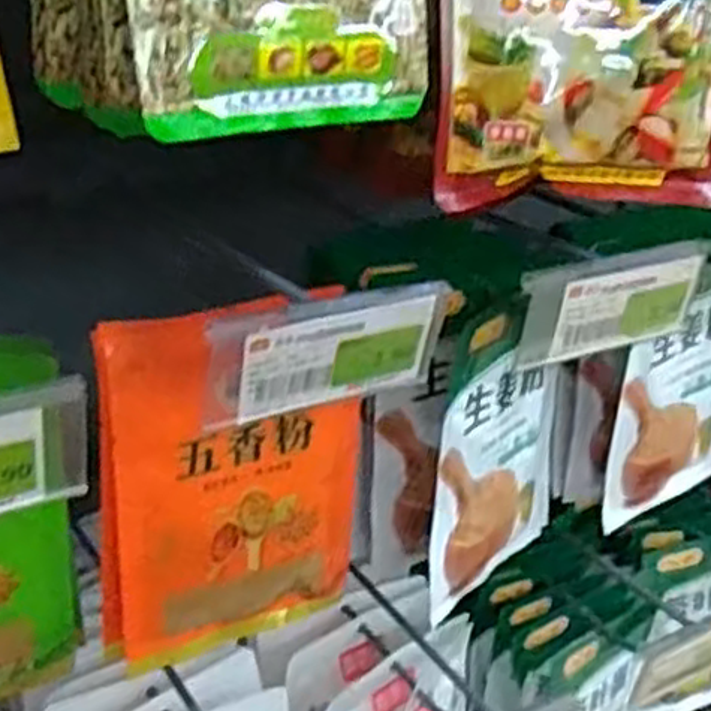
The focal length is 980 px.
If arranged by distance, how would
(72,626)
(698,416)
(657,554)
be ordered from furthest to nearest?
(657,554)
(698,416)
(72,626)

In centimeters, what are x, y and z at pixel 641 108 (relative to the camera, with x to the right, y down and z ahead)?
(12.2, -10.5, 42.4)

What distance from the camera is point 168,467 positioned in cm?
42.9

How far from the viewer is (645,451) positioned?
0.604m

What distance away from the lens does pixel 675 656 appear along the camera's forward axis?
1.921ft

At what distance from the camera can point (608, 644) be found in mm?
664

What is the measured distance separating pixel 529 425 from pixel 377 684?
0.190 metres

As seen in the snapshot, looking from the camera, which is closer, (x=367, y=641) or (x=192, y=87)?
(x=192, y=87)

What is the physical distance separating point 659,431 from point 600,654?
16.6 cm

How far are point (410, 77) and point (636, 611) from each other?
1.496 feet

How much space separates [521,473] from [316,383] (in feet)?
0.740

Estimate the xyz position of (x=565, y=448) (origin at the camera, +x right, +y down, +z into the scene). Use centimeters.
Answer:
(13.0, 5.8, 61.6)

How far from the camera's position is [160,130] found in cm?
31.7

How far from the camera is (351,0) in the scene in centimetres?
34.8

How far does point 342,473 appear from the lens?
19.01 inches

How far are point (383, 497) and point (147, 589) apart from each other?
0.150 metres

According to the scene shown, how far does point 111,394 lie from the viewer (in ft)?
1.338

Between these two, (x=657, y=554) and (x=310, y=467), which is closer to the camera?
(x=310, y=467)

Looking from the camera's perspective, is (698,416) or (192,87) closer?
(192,87)

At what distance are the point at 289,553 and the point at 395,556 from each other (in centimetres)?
10.1

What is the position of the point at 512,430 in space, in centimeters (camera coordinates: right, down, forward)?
(8.6, 4.1, 54.1)

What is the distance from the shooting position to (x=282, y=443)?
457 millimetres

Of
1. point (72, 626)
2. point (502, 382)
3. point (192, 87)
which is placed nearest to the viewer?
point (192, 87)
